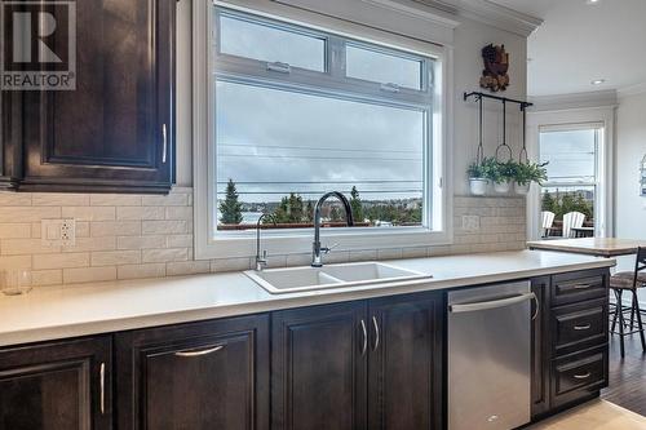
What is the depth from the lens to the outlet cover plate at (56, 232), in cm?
174.7
